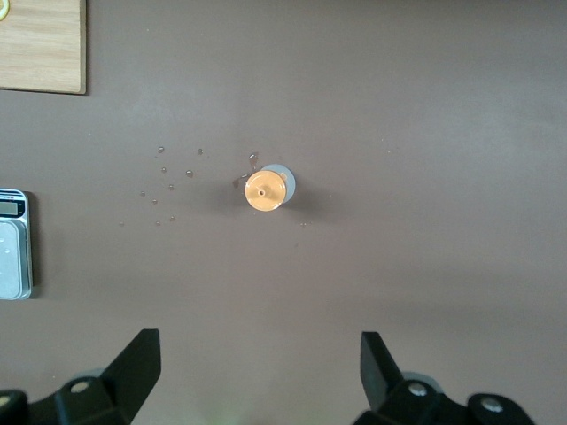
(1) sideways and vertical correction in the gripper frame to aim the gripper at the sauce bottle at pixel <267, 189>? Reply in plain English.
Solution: The sideways and vertical offset from the gripper's axis to the sauce bottle at pixel <267, 189> is 1.1 cm to the left and 5.8 cm up.
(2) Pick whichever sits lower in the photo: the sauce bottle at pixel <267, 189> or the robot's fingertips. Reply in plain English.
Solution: The robot's fingertips are lower in the photo.
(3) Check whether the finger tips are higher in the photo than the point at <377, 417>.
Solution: Yes.
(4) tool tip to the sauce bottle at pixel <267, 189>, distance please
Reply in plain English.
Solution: The distance separating the sauce bottle at pixel <267, 189> from the fingertips is 29.2 cm.
